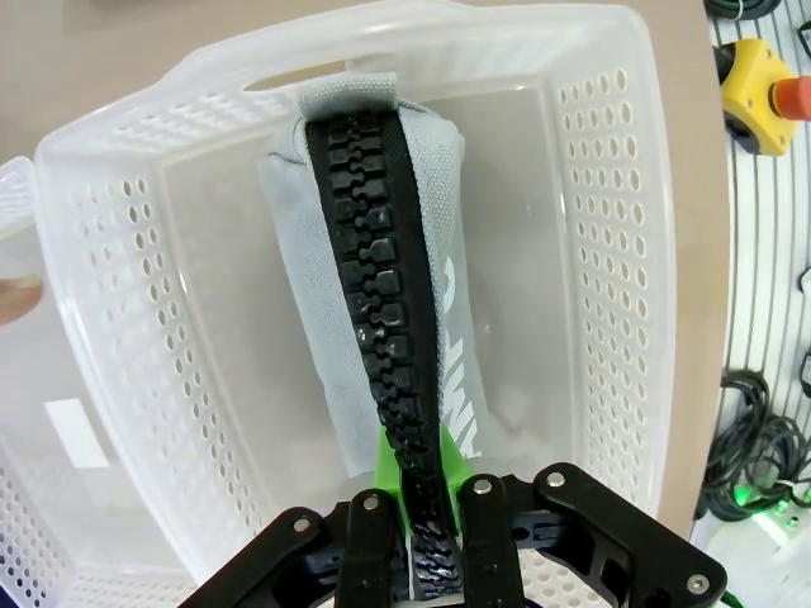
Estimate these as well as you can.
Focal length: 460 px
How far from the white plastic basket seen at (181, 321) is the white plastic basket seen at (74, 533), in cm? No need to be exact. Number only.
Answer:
23
